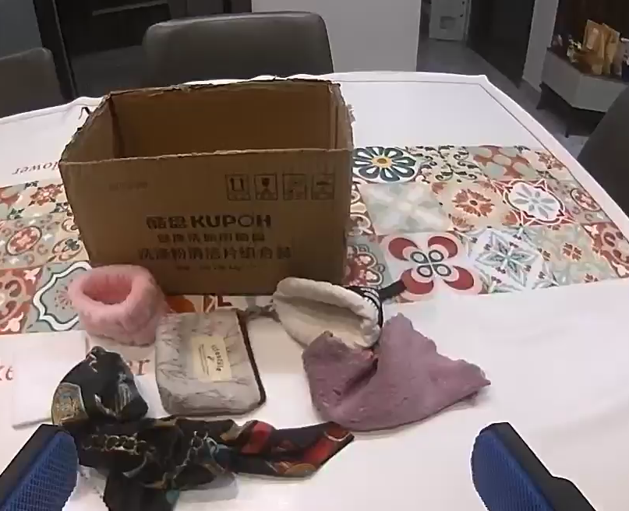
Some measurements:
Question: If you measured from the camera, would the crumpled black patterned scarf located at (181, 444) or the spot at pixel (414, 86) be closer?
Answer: crumpled black patterned scarf located at (181, 444)

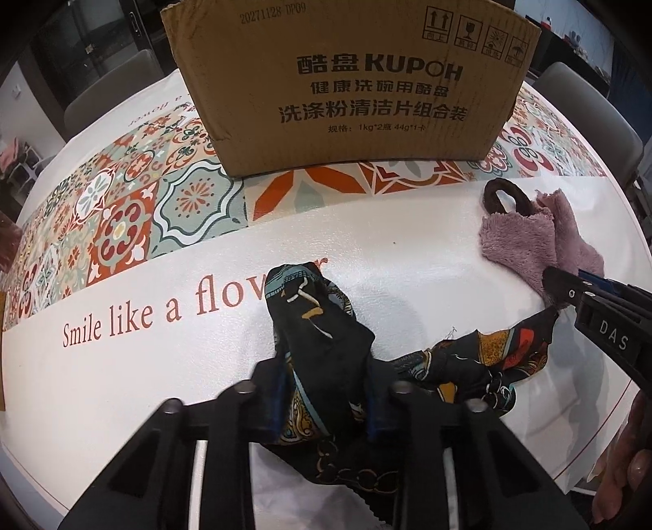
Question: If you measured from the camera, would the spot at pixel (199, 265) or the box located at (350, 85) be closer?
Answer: box located at (350, 85)

